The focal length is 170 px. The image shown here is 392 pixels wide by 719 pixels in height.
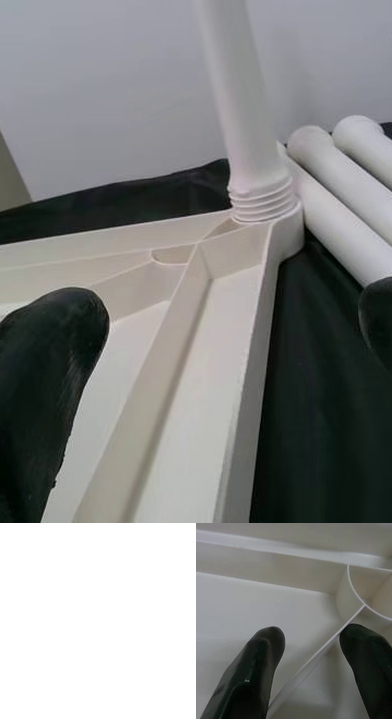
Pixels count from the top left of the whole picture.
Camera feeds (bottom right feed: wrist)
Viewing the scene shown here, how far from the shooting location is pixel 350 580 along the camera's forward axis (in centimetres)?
12.0

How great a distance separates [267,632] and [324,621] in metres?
0.056

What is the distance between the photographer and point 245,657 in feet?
0.211

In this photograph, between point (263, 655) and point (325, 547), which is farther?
point (325, 547)

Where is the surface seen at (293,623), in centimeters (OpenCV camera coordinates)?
(0.0, 0.2, 12.9)

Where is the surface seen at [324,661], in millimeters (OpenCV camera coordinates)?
(20, 26, 107)

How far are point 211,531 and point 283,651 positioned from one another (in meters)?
0.142

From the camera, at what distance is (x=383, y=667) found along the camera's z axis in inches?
2.38

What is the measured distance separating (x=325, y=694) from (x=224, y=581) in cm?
12.7

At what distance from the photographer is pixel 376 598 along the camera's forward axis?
119 millimetres

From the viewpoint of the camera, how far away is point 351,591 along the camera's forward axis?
10.8 centimetres

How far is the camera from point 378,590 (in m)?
0.119

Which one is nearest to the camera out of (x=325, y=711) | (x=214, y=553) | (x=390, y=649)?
(x=390, y=649)

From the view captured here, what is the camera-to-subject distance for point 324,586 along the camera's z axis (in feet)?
0.437

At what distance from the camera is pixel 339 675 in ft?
0.339

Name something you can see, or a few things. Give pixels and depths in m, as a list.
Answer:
- thin rib (318,651): 0.101 m

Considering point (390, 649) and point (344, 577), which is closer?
point (390, 649)

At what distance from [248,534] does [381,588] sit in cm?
12.5
